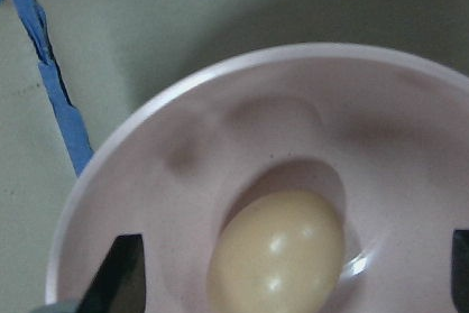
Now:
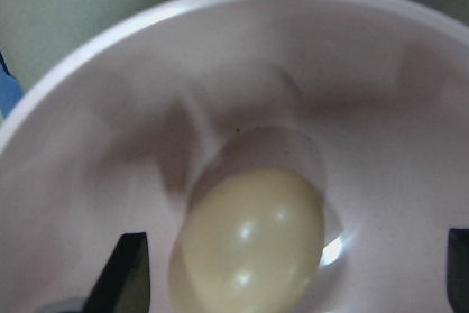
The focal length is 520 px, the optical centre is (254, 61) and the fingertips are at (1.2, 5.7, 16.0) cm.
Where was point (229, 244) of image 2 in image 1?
[259, 255]
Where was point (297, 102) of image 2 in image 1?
[325, 134]
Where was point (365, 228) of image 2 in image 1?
[384, 244]
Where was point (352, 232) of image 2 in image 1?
[373, 248]
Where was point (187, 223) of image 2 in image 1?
[224, 237]
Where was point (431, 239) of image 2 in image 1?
[443, 254]
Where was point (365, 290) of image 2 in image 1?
[384, 299]
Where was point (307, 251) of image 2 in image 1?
[330, 263]
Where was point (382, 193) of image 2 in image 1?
[399, 213]
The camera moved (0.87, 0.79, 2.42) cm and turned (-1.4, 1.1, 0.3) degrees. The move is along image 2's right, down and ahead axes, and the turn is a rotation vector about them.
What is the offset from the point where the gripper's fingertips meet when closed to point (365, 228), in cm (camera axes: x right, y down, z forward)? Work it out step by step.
Same point in image 1: (384, 244)
Lens distortion: small
Without the rotation = (384, 244) rotated by (1.4, -1.1, -0.3) degrees = (373, 228)
Disparity in x = 373 − 365 = 8 px, too small to triangulate
Depth by eye ≈ 17.9 cm
Right of the camera = (x − centre x) × depth ÷ focal length = (365 − 254) × 17.9 ÷ 520 = 3.8 cm
Down from the camera = (y − centre y) × depth ÷ focal length = (228 − 61) × 17.9 ÷ 520 = 5.7 cm
From the fingertips = (right, down, depth) − fingertips = (3.8, 5.7, 17.9) − (1.2, 5.7, 16.0) = (2.6, 0.0, 1.9) cm
Between the fingers? no
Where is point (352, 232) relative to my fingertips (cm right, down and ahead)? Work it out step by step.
Same point in image 1: (373, 248)
Lens distortion: small
Without the rotation = (373, 248) rotated by (1.4, -1.1, -0.3) degrees = (363, 232)
Disparity in x = 363 − 352 = 11 px
Pixels from centre = 363 − 254 = 109 px
Depth = (focal length × move right − pixels from centre × move ahead) ÷ disparity = (520 × 0.87 − 109 × 2.42) ÷ 11 = (452.4 − 263.78) ÷ 11 = 188.62 ÷ 11 = 17.1 cm
Right of the camera = (x − centre x) × depth ÷ focal length = (352 − 254) × 17.1 ÷ 520 = 3.2 cm
Down from the camera = (y − centre y) × depth ÷ focal length = (232 − 61) × 17.1 ÷ 520 = 5.6 cm
From the fingertips = (right, down, depth) − fingertips = (3.2, 5.6, 17.1) − (1.2, 5.7, 16.0) = (2.0, -0.1, 1.1) cm
Between the fingers? maybe
